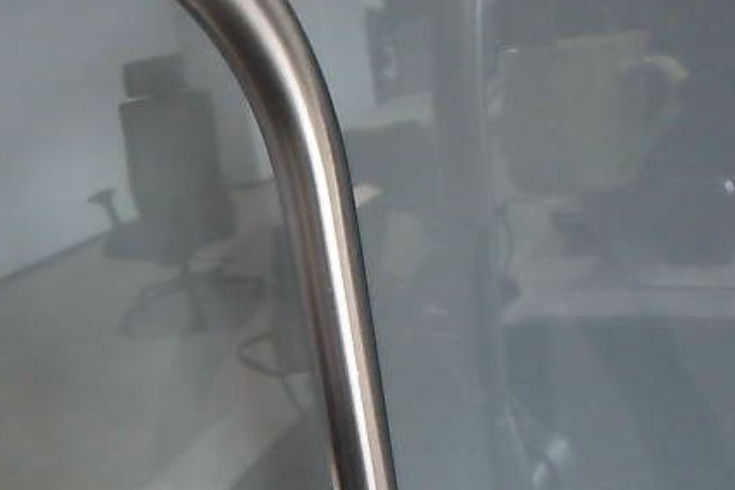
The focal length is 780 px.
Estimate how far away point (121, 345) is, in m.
0.430
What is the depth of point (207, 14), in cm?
21.7
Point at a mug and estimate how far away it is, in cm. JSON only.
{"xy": [589, 100], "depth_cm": 26.8}
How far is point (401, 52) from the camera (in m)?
0.291
